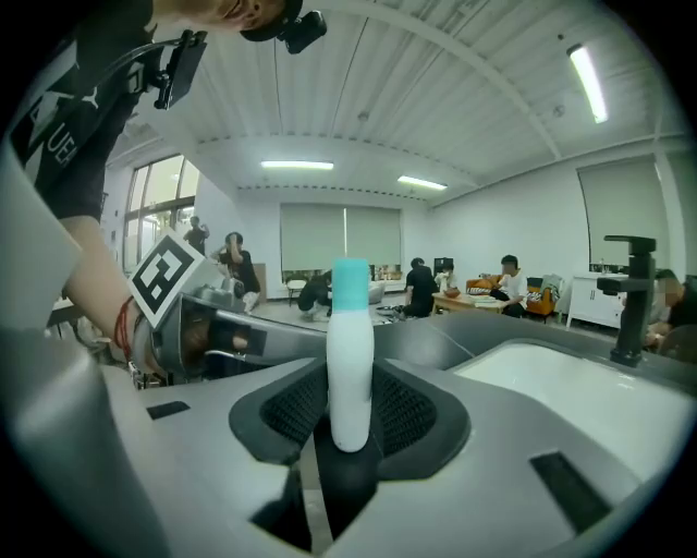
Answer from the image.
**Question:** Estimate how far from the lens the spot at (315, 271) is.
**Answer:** Roughly 4.318 m.

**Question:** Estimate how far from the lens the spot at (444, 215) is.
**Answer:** Roughly 4.220 m.

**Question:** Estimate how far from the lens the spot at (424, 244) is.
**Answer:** Roughly 4.856 m.

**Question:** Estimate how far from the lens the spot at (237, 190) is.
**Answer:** Roughly 3.427 m.

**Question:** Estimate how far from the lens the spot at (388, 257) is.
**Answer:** Roughly 4.771 m.

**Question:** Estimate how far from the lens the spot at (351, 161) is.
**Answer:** Roughly 2.792 m.

